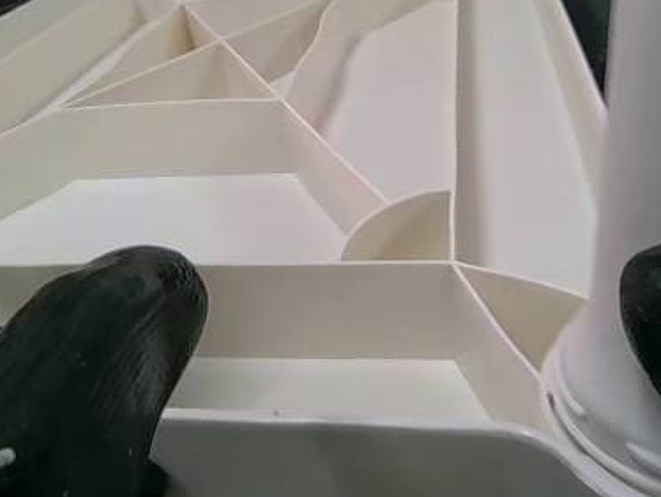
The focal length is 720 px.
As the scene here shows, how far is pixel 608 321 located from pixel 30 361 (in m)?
0.079

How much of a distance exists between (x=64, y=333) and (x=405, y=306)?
107 millimetres

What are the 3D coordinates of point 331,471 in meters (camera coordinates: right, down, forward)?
(0.000, 0.042, 0.139)

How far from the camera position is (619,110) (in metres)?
0.097

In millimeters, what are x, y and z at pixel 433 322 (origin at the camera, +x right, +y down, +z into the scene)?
(24, 17, 169)

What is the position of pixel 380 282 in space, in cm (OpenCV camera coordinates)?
(1.2, 0.8, 16.5)

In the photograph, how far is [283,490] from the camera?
14.6cm

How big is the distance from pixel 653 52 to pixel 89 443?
7.9 cm

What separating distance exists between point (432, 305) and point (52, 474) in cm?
11.4

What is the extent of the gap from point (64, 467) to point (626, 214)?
0.078 metres

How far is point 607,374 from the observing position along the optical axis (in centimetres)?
10.9

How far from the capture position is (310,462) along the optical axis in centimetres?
13.8

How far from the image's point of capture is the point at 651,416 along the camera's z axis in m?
0.104

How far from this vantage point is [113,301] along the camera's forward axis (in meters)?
0.078

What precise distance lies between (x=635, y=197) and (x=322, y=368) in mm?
100

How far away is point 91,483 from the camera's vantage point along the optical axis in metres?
0.068

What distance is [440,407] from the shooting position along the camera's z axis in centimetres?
16.4

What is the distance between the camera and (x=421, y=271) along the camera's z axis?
0.162 metres
